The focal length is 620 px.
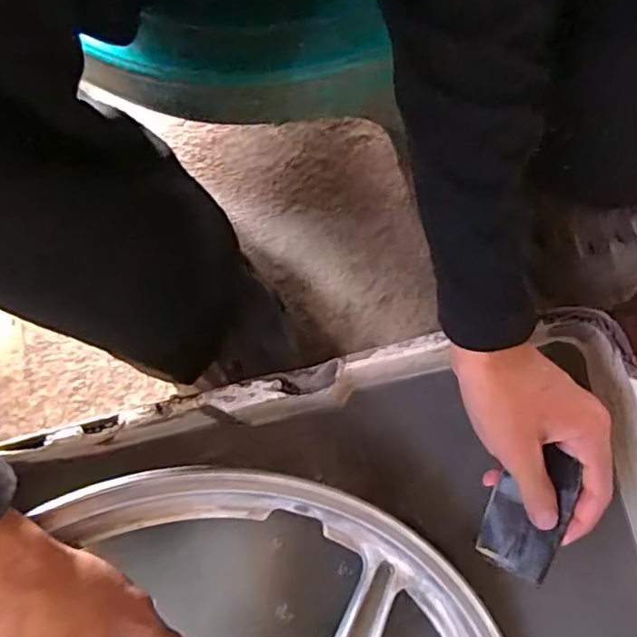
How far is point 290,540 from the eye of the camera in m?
0.46

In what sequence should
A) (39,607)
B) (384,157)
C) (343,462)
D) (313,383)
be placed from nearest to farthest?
1. (39,607)
2. (313,383)
3. (343,462)
4. (384,157)

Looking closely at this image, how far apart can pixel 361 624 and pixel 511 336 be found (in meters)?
0.22

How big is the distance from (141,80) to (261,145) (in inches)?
5.76

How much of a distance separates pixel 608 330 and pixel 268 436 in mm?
286

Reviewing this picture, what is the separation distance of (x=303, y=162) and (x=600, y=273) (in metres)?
0.29

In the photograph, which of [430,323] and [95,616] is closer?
[95,616]

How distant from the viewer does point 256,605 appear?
443 mm

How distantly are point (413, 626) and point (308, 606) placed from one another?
77mm

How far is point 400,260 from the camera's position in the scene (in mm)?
556

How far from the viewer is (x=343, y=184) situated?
579mm

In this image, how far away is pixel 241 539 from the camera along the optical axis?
459 millimetres

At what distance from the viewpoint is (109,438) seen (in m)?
0.46

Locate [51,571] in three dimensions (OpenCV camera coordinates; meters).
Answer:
(-0.136, 0.131, 0.328)

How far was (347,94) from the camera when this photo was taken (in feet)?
1.56

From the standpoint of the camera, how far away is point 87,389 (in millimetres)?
580

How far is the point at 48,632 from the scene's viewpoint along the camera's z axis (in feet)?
1.07

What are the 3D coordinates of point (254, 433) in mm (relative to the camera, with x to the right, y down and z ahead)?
(-52, 100, 532)

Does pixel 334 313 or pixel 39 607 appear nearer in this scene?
pixel 39 607

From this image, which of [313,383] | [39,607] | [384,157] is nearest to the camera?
[39,607]

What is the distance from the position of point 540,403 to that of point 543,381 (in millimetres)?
15

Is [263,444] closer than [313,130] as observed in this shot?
Yes

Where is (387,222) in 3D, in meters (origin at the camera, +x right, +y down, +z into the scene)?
(0.065, -0.087, 0.567)
